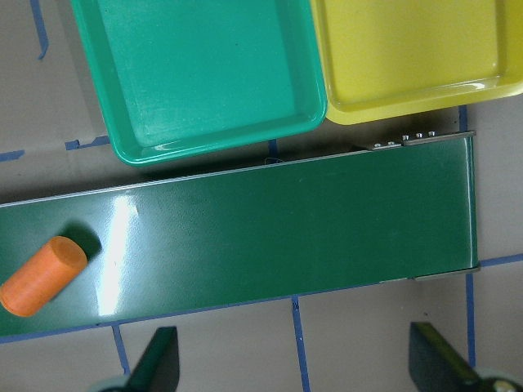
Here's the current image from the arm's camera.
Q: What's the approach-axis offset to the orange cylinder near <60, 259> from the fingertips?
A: Looks like 23.1 centimeters.
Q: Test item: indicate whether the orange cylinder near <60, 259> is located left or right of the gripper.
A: My answer: left.
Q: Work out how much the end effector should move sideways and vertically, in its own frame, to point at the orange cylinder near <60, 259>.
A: Shift 22.3 centimeters left and 3.4 centimeters down.
